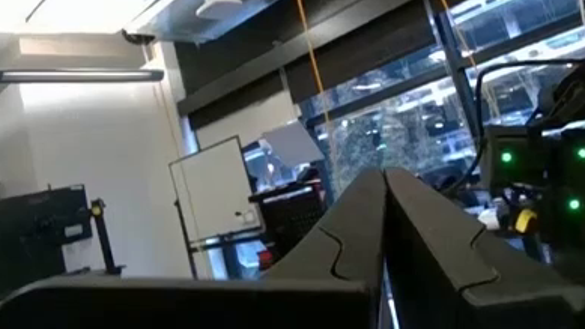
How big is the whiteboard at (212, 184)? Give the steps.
True span ≈ 77.2 cm
Edge pixels: (203, 150), (225, 232)
Apparent span = √((225 - 203)² + (232 - 150)²) = 85 px
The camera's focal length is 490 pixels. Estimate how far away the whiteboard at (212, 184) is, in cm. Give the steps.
Distance from the camera = focal length × true span / apparent span = 490 × 77.2 / 85 = 445.0 cm
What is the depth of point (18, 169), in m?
4.020
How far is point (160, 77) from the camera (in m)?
4.812
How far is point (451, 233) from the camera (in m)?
0.072
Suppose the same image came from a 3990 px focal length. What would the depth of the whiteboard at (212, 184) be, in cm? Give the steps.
Distance from the camera = focal length × true span / apparent span = 3990 × 77.2 / 85 = 3623.9 cm
